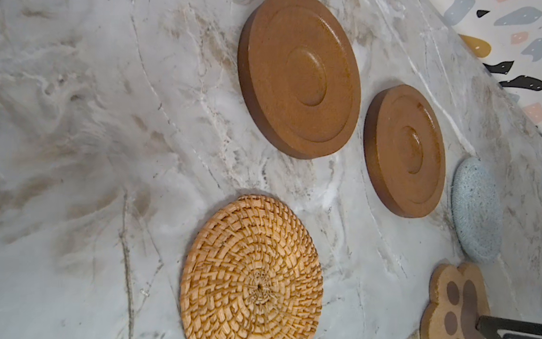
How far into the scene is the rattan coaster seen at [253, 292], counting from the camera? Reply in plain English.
The estimated depth of the rattan coaster seen at [253, 292] from the camera is 188 millimetres.
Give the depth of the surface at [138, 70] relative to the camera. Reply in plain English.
Relative to the camera, the surface at [138, 70] sits at a depth of 161 millimetres.
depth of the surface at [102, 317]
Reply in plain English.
Looking through the camera, the surface at [102, 317] is about 133 millimetres away.
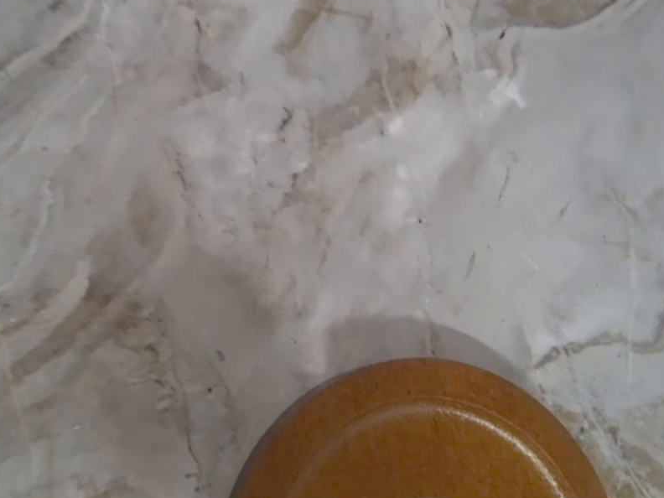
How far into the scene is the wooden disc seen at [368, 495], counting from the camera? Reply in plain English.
The estimated depth of the wooden disc seen at [368, 495] from the camera is 140 millimetres.
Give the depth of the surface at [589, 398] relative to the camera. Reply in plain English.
Relative to the camera, the surface at [589, 398] sits at a depth of 175 millimetres.
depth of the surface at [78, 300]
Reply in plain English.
Looking through the camera, the surface at [78, 300] is about 136 millimetres away.
